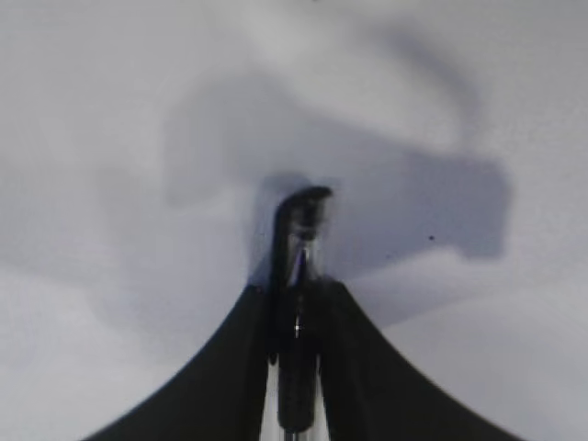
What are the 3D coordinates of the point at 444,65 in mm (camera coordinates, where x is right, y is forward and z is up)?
(33, 99, 30)

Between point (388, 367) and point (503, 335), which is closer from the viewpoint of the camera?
point (388, 367)

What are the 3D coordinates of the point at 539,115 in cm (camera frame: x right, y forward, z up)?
(5.5, 10.3, 2.0)

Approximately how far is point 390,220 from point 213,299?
51 mm

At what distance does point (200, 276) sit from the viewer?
11.8 centimetres

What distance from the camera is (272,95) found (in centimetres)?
10.2

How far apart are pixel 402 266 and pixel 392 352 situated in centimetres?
3.6

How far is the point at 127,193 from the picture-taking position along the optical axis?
0.11 meters

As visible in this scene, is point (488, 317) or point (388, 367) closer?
point (388, 367)

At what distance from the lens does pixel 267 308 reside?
11.0cm

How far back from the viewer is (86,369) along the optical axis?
0.421 feet

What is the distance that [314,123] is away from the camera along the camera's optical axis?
0.10 metres

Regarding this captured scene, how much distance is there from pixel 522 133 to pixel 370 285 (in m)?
0.05

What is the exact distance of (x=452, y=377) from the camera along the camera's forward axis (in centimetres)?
12.9

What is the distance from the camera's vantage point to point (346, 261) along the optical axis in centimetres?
11.6

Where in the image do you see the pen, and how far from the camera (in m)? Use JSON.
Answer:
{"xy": [299, 226], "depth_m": 0.110}

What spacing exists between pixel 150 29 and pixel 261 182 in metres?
0.04

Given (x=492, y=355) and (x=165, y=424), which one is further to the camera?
(x=492, y=355)
